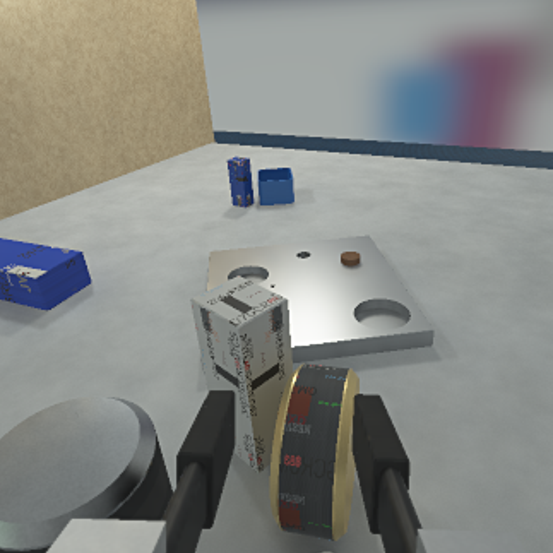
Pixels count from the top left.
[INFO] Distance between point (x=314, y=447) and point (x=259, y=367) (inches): 2 inches
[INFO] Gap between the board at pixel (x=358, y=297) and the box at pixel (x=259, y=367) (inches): 2 inches
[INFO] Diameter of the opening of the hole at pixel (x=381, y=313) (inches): 2 inches
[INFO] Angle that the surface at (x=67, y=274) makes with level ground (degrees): 90 deg
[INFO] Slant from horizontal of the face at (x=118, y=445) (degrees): 0 deg
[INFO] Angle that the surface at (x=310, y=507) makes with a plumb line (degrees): 12 deg
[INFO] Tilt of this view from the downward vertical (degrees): 61 deg
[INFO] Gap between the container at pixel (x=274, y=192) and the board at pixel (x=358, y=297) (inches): 7 inches
